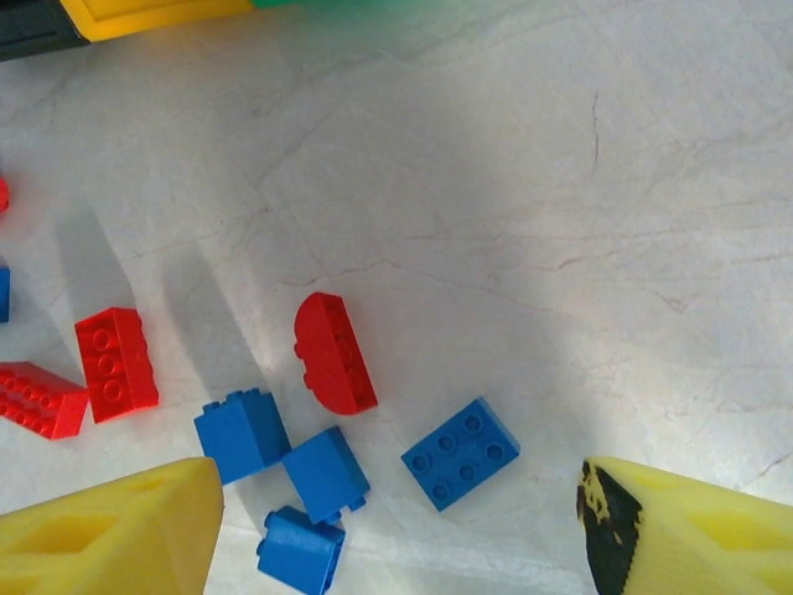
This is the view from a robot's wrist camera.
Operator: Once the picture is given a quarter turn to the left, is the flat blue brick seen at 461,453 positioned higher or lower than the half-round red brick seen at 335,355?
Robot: higher
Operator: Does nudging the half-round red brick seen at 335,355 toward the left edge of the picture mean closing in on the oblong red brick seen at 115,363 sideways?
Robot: yes
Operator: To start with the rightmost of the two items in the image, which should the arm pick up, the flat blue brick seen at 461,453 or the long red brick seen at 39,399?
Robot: the flat blue brick
